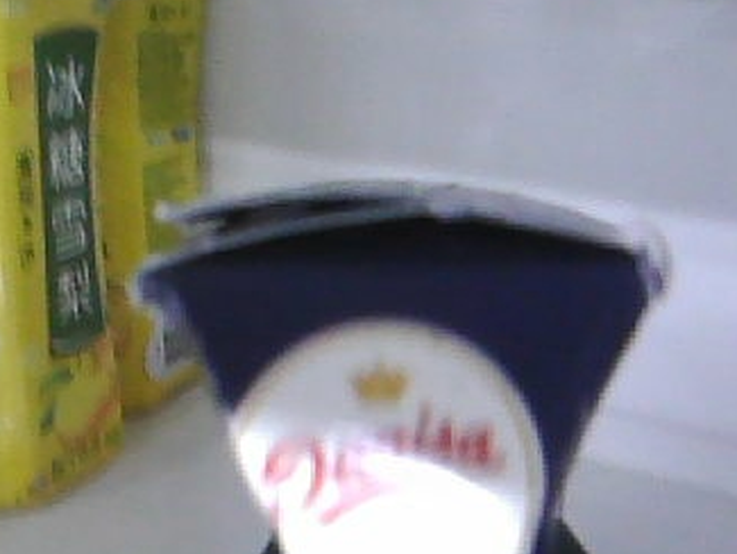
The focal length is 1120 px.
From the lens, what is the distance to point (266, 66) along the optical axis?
0.384 metres

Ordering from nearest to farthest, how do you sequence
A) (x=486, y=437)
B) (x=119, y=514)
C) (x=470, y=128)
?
(x=486, y=437) → (x=119, y=514) → (x=470, y=128)

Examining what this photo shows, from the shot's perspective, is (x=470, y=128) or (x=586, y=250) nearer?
(x=586, y=250)

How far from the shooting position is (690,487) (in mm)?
361

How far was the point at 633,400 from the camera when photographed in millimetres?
364

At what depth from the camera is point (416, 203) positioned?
8.7 centimetres

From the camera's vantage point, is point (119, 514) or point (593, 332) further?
point (119, 514)

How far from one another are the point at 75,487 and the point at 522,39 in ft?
0.628

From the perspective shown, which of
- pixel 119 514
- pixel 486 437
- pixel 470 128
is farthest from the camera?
pixel 470 128

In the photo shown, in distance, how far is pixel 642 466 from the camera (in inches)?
14.48

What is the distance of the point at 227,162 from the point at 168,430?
96 mm

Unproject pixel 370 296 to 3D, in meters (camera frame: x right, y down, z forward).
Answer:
(0.000, 0.001, 0.082)

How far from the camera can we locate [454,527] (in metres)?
0.079

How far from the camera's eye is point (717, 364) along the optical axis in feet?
1.142

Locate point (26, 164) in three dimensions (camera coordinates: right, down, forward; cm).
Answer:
(-8.8, -2.9, 29.6)

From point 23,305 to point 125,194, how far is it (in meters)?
0.057

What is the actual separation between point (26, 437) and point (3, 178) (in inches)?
2.88

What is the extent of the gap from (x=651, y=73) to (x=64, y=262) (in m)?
0.178

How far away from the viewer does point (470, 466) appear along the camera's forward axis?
8.2 cm

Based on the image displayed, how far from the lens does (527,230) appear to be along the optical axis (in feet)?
0.275

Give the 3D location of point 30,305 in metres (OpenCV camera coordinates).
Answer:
(-0.091, 0.008, 0.307)

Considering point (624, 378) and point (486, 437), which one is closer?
point (486, 437)
